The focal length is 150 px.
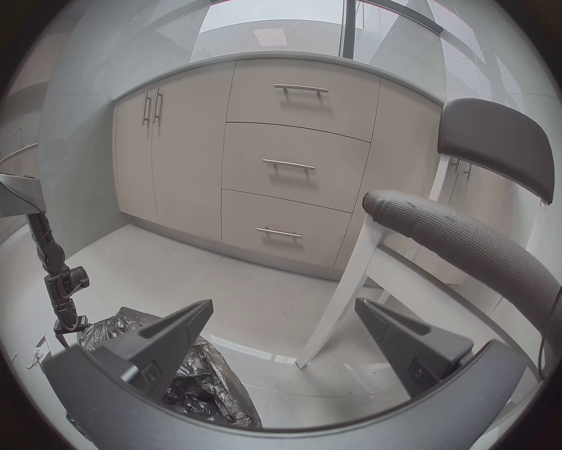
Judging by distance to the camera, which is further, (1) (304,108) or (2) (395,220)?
(1) (304,108)

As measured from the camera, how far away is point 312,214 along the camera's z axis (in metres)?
0.487

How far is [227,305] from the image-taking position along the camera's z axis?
45.6 cm

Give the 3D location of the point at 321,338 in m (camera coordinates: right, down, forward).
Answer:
(0.073, 0.208, 0.235)

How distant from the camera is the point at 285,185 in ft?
1.527

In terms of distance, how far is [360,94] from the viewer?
31.7cm

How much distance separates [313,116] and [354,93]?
14.5 cm

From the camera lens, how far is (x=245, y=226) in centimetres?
54.6

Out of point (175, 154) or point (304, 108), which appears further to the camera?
point (175, 154)

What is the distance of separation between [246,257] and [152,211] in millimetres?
524

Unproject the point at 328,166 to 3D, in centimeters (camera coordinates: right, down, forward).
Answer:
(13.8, -17.1, 42.0)

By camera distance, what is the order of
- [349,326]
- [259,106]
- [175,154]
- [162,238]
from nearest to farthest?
[259,106], [349,326], [175,154], [162,238]

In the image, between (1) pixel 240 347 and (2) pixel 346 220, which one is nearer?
(1) pixel 240 347

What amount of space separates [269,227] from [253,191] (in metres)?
0.137

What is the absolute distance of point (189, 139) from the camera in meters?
0.448

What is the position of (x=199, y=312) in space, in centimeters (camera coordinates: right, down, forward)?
(-4.4, 4.7, 6.9)

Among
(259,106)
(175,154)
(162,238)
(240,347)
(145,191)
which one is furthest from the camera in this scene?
(162,238)

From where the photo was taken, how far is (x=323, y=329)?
229mm

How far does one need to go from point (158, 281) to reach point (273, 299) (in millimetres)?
451

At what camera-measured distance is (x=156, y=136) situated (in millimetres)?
456

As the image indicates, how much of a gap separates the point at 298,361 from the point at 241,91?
2.570ft

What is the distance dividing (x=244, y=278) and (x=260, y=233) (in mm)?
204

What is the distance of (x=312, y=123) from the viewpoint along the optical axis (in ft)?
1.240
